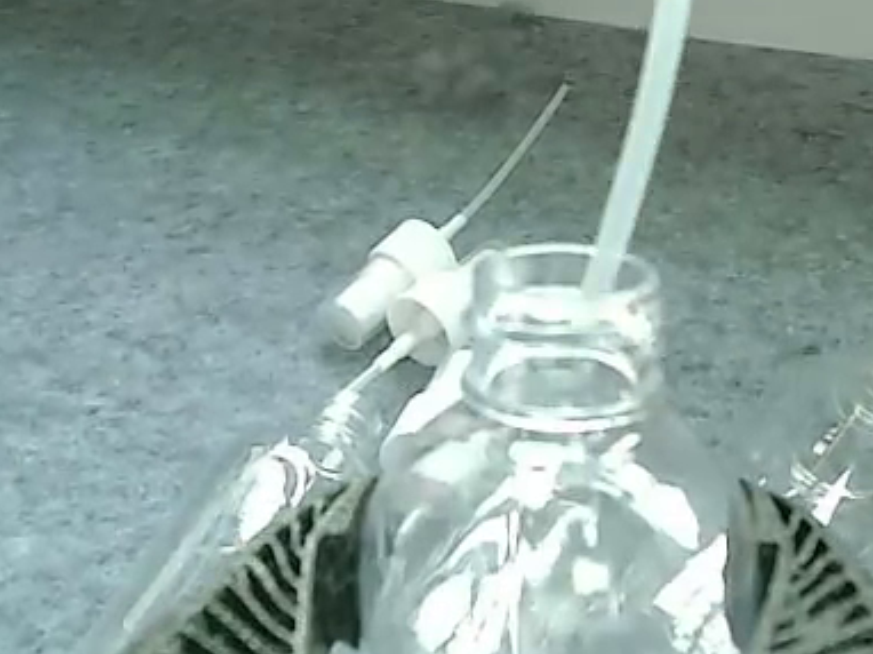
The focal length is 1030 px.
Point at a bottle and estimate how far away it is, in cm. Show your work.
Pixel: (531, 524)
Edges: (364, 551), (727, 551)
Apparent size = 727 - 364 = 363 px
Physical size ≈ 3.8 cm
Distance = focal length * physical size / apparent size = 1030 * 3.8 / 363 = 10.8 cm
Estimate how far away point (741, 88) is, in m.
0.413
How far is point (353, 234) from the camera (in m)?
0.347
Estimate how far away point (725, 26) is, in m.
0.447
